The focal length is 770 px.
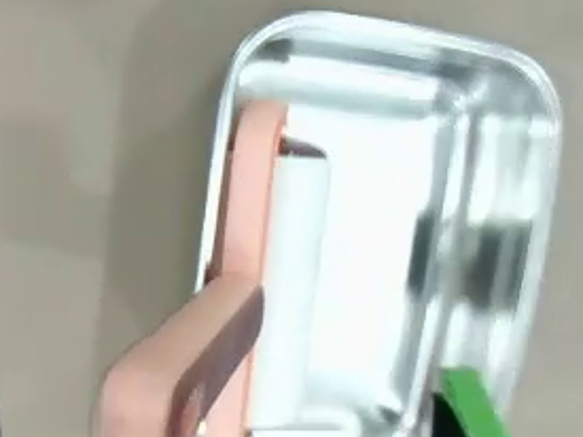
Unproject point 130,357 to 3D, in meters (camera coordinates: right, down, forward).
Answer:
(-0.032, 0.028, 0.153)

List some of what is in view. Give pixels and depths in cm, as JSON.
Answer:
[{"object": "handle", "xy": [174, 382], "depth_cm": 14.8}]

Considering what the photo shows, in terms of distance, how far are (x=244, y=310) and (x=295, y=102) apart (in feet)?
0.37

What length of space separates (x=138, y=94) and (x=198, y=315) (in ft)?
0.40

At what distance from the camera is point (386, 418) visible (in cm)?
33.6

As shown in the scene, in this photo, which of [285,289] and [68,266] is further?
[68,266]

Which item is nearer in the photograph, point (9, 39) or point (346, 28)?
point (346, 28)

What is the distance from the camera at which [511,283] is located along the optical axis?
0.29 metres

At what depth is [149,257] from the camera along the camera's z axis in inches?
11.71

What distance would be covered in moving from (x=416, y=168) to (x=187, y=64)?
0.10m

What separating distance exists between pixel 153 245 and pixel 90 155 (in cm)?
4.3

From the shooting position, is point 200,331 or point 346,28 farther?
point 346,28

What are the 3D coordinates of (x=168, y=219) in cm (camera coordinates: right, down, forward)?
(-4.8, 0.1, 29.7)

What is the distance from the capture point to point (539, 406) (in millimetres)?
364

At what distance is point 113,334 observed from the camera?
11.77 inches

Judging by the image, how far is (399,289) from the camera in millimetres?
329

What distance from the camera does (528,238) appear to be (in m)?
0.28

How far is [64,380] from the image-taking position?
0.973ft
